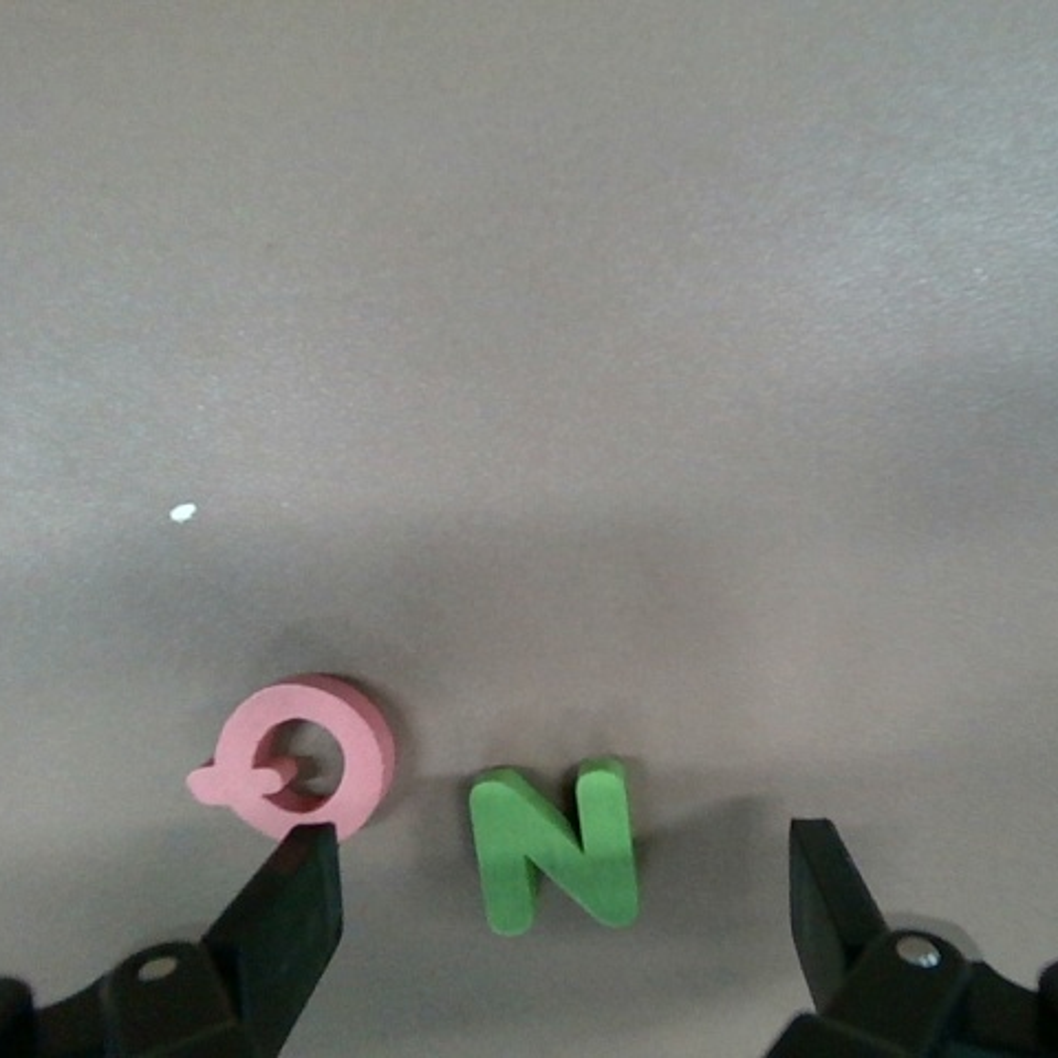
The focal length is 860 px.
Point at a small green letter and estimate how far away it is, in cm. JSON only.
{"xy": [523, 838], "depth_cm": 16.0}
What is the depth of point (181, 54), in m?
0.154
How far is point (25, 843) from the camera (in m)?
0.175
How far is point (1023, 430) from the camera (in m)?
0.155
